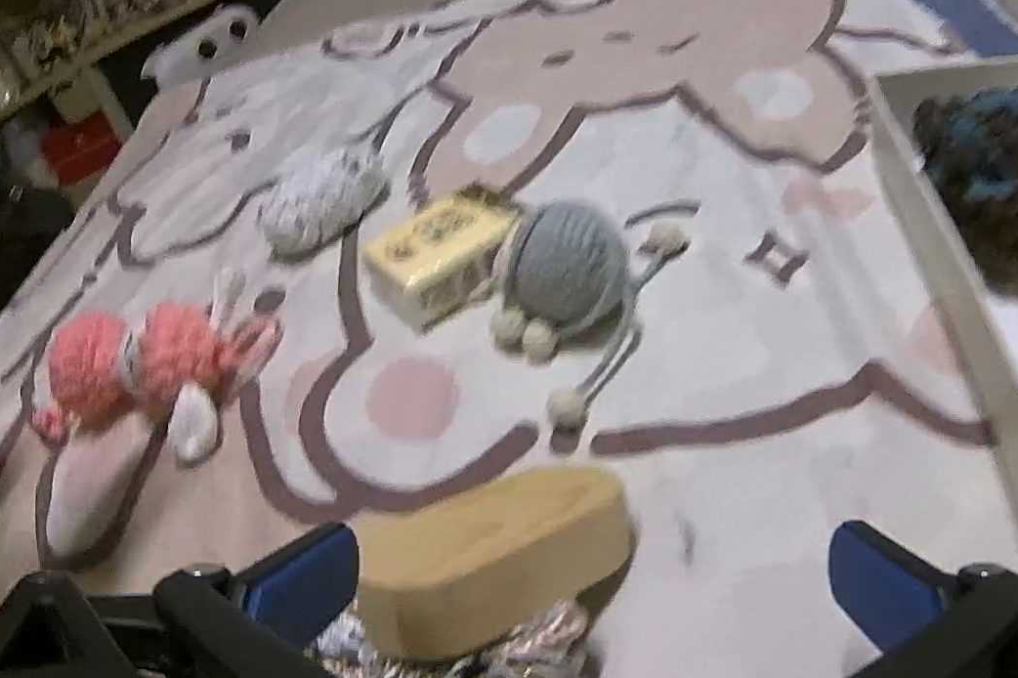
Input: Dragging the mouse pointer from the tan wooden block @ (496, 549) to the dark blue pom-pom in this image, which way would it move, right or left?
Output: right
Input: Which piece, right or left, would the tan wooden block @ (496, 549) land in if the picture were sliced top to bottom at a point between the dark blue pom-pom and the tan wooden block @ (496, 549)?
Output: left
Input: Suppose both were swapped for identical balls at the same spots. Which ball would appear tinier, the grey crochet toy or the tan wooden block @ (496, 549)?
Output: the grey crochet toy
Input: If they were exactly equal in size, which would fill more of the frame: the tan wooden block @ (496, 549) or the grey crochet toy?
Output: the tan wooden block
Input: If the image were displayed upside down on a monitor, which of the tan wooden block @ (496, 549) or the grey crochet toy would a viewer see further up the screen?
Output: the tan wooden block
